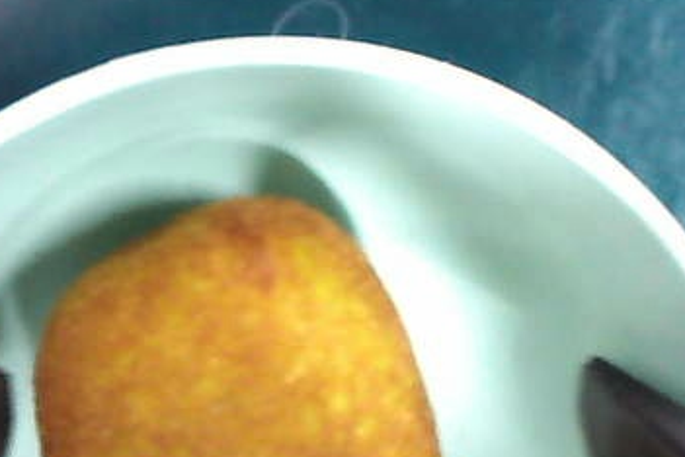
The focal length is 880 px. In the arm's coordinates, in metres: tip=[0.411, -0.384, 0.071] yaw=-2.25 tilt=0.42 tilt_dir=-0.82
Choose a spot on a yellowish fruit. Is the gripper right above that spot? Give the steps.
Yellowish fruit: pixel (242, 422)
Going straight down, the gripper lands at: (306, 387)
Error right in the picture ≈ -0.009 m
Error up in the picture ≈ -0.002 m
Picture right, in the arm's axes = (cos(yaw), sin(yaw)) = (cos(-2.25), sin(-2.25)) = (-0.628, -0.778)
Picture up, in the arm's axes = (-sin(yaw), cos(yaw)) = (0.778, -0.628)
Move = error right × picture right + error up × picture up = -0.009 × (-0.628, -0.778) + (-0.002) × (0.778, -0.628) = (0.004, 0.008) m
Target = tip + move = (0.411, -0.384) + (0.004, 0.008) = (0.415, -0.376) m
Distance to move = √(0.004² + 0.008²) = 0.009 m
Lined up (within 0.02 m)? 0.009 < 0.02, so yes
